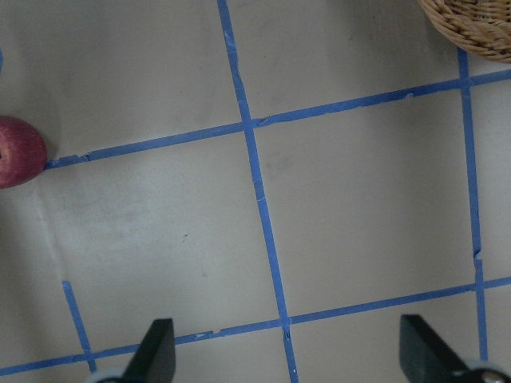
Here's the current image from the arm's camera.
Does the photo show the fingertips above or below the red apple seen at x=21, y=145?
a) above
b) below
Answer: b
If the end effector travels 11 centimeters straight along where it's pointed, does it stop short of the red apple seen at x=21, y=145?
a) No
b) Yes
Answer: b
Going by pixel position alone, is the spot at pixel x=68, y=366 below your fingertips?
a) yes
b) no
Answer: a
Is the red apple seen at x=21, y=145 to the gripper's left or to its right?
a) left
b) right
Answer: a
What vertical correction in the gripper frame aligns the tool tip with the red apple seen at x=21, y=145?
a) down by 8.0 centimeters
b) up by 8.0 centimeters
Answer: b
